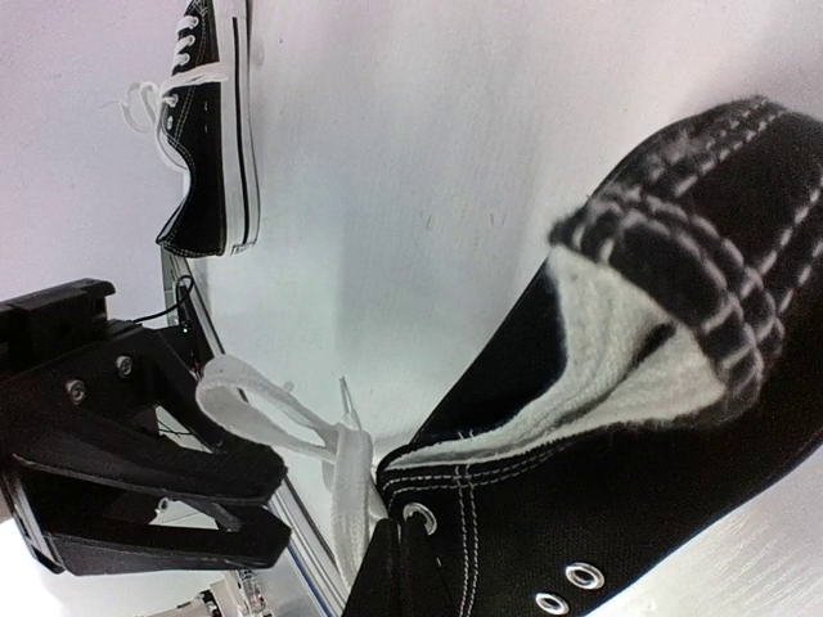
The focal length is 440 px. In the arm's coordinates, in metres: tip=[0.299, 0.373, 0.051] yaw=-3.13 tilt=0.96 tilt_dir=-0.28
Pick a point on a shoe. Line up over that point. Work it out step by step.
Shoe: at (198, 108)
Where the gripper would land: (440, 516)
Offset right in the picture ≈ -0.256 m
Offset up in the picture ≈ 0.149 m
Picture right, in the arm's axes = (cos(yaw), sin(yaw)) = (cos(-3.13), sin(-3.13)) = (-1.000, -0.012)
Picture up, in the arm's axes = (-sin(yaw), cos(yaw)) = (0.012, -1.000)
Move = offset right × picture right + offset up × picture up = -0.256 × (-1.000, -0.012) + 0.149 × (0.012, -1.000) = (0.258, -0.146) m
Goal = tip + move = (0.299, 0.373) + (0.258, -0.146) = (0.557, 0.227) m
Distance to move = √(0.258² + (-0.146)²) = 0.296 m
Lined up already (within 0.02 m)? 0.296 ≥ 0.02, so no
